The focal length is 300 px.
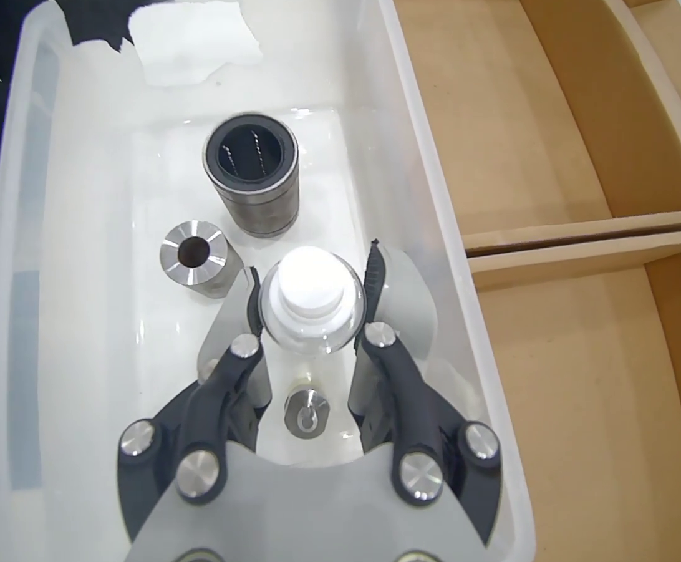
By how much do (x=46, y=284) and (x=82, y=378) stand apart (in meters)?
0.063

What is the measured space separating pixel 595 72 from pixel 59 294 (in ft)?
1.370

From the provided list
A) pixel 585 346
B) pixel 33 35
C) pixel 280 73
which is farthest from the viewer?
pixel 585 346

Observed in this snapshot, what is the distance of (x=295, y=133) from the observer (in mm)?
234

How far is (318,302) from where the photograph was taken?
0.308ft

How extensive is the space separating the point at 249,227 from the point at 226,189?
1.94 inches

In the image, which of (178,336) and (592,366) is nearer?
(178,336)

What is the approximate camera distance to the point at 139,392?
18.7 cm

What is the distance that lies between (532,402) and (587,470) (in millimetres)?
63

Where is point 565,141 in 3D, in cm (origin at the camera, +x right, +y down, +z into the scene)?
(19.8, -12.2, 25.5)

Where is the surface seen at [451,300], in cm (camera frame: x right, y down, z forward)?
(4.7, 0.8, 12.9)

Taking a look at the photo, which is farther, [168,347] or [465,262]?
[168,347]

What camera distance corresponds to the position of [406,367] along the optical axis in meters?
0.083

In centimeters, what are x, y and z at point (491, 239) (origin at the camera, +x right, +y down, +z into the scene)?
(8.1, -2.3, 16.2)

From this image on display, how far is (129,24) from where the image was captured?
14.6cm

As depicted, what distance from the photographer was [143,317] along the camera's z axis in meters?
0.196

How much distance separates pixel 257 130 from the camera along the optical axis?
0.524ft

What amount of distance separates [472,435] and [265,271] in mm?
170

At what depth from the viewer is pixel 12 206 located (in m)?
0.115

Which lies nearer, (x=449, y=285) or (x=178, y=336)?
(x=449, y=285)

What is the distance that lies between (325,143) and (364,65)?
0.066 metres

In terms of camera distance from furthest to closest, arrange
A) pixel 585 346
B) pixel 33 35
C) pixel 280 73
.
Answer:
pixel 585 346, pixel 280 73, pixel 33 35

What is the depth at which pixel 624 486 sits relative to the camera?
20.8 centimetres
